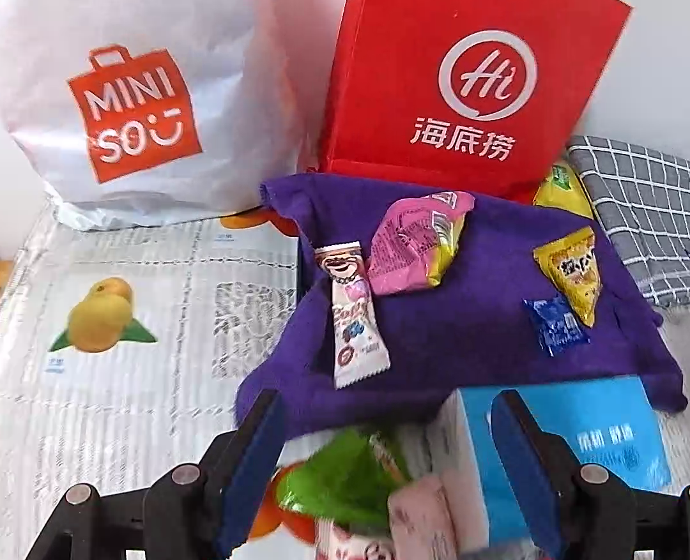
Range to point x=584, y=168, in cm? It's 39.5 centimetres away.
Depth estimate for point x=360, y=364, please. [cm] 22.6 centimetres from the camera.
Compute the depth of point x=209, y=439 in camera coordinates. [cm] I'd estimate 20.9 centimetres.
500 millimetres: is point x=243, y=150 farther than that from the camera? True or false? false
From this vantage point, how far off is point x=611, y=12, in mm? 215 millimetres from the camera.
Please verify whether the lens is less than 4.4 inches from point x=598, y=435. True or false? false
